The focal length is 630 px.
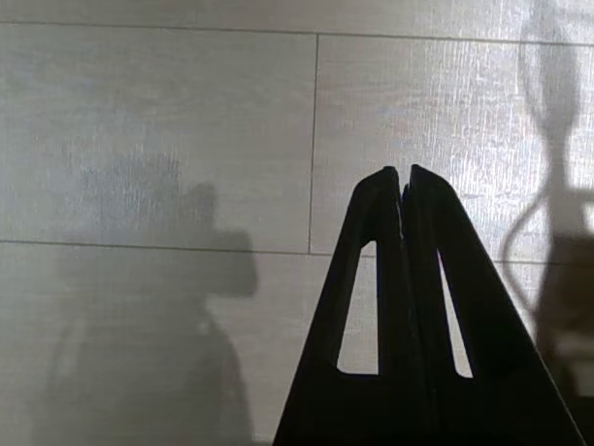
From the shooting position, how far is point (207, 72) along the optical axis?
56.4 centimetres

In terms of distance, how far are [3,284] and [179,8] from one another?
0.294m

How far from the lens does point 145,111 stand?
0.571 metres

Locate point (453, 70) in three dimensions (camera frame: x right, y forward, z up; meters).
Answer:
(0.139, 0.545, 0.135)

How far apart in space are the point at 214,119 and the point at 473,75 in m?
0.232

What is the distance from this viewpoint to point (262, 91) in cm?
56.1

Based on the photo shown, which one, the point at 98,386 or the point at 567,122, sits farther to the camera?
the point at 98,386

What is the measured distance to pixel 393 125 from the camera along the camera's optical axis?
55.3cm

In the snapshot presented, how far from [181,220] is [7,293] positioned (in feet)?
0.569

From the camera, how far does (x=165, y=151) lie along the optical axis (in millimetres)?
571

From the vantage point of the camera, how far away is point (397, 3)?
545 millimetres

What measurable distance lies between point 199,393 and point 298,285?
5.26 inches

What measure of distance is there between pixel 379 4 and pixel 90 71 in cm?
26.3

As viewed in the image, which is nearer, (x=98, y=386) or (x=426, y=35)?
(x=426, y=35)

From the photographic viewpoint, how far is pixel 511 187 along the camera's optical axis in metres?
0.547

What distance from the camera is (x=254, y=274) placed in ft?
1.875

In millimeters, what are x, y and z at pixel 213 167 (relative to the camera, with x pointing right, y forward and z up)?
(-72, 569, 50)

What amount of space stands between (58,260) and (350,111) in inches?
11.60

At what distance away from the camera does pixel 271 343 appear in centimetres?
57.4

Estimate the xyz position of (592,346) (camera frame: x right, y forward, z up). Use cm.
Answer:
(26.7, 55.0, -11.0)
